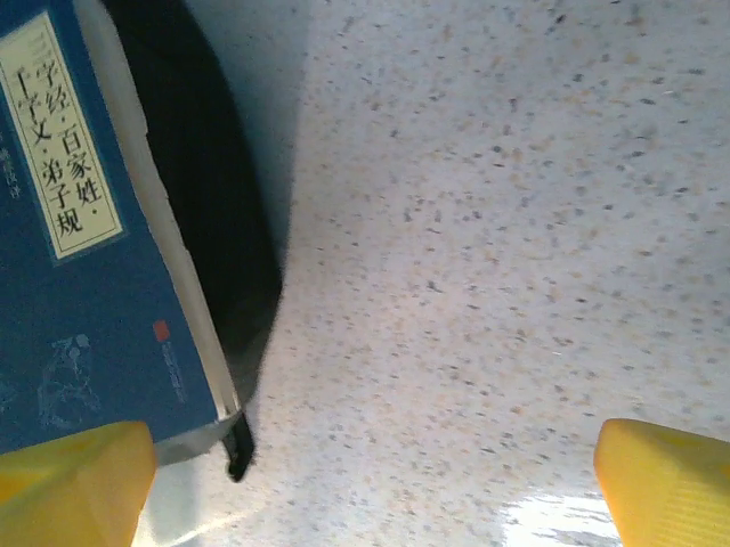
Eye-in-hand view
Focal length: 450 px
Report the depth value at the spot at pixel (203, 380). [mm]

Roughly 156 millimeters.

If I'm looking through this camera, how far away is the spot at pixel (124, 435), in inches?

Close to 3.3 inches.

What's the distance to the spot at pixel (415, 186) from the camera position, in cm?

Roughly 18.7 centimeters.

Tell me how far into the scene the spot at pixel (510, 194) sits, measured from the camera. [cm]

It's roughly 15.8 centimeters from the lens.

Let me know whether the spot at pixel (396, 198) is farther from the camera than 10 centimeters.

yep

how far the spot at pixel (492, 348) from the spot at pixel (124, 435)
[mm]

Straight line: 126 millimeters.

